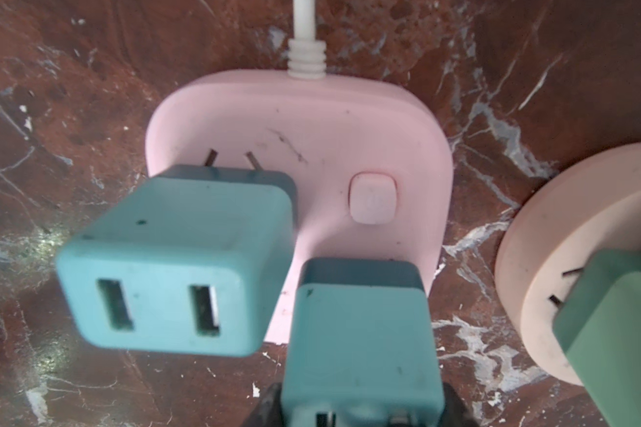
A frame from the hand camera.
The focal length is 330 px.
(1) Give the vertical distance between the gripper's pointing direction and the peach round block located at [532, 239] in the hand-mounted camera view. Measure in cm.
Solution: 2 cm up
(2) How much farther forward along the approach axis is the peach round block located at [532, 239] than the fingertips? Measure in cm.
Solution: around 5 cm
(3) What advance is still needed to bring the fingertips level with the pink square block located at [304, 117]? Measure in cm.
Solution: around 4 cm
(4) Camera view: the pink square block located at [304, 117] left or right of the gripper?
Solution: left
